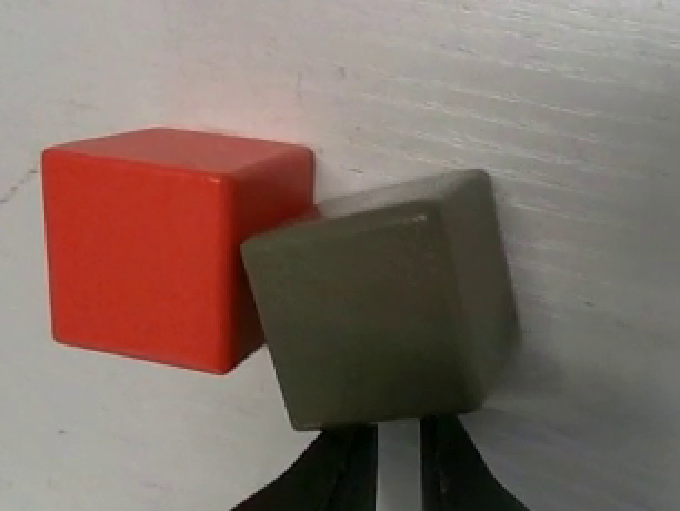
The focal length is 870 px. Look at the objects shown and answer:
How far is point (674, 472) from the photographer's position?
13.4 centimetres

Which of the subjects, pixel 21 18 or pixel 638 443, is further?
pixel 21 18

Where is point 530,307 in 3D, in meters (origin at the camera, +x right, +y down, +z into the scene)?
(0.030, 0.008, 0.137)

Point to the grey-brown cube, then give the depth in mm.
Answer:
(385, 298), 114 mm

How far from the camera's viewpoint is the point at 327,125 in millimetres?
143

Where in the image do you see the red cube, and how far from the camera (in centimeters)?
[158, 247], 12.4 centimeters

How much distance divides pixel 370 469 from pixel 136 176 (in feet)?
0.185

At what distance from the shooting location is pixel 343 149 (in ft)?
0.468

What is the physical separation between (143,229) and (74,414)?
0.069 metres

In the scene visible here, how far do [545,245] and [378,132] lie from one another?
0.032 metres

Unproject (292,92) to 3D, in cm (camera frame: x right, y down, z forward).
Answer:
(-0.7, -2.6, 14.4)

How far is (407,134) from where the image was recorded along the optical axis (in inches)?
5.43

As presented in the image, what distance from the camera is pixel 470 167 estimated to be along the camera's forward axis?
13.5 cm

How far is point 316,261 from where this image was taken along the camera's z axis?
0.378ft

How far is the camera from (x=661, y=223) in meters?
0.126

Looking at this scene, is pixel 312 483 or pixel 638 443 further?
pixel 638 443

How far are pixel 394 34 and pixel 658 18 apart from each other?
0.039m

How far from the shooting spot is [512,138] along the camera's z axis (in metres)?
0.132

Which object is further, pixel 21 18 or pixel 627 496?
pixel 21 18
